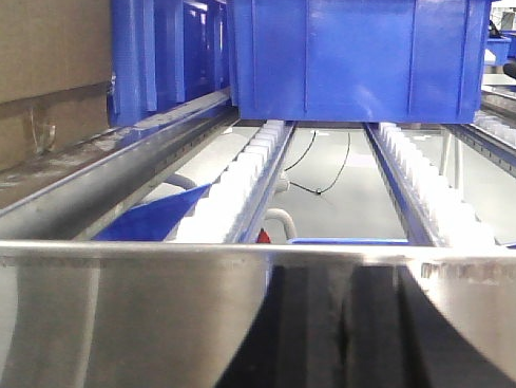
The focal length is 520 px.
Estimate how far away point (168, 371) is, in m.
0.20
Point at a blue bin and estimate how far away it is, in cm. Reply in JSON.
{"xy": [339, 52], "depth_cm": 67.5}
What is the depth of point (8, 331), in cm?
18.9
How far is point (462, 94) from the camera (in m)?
0.69
